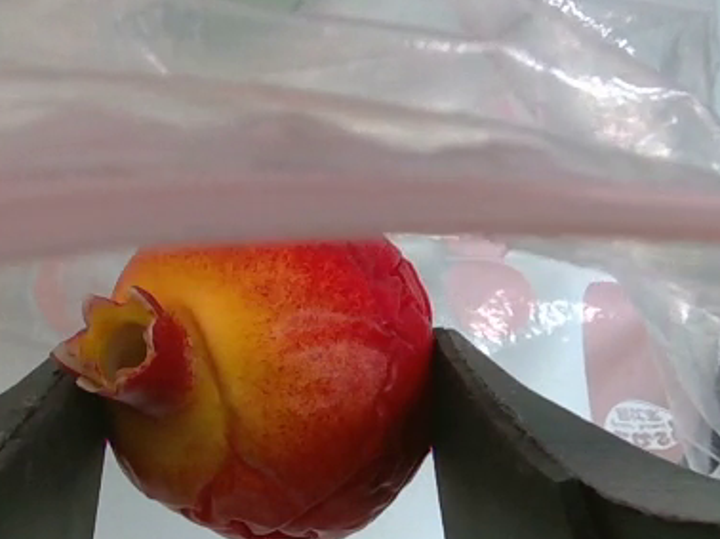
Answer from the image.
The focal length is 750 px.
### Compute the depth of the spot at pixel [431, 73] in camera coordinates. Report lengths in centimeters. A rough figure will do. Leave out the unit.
23

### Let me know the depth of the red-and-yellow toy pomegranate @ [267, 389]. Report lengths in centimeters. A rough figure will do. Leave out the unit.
11

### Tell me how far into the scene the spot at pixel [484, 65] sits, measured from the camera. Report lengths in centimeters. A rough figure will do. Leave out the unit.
24

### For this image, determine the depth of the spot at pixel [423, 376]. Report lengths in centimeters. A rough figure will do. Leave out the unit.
13

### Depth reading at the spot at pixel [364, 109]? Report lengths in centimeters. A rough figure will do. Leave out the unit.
23

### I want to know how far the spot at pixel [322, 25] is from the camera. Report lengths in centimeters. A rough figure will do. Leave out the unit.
22

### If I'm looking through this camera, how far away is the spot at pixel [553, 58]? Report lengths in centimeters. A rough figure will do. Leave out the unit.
25

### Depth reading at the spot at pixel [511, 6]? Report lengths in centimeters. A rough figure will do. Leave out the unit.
24

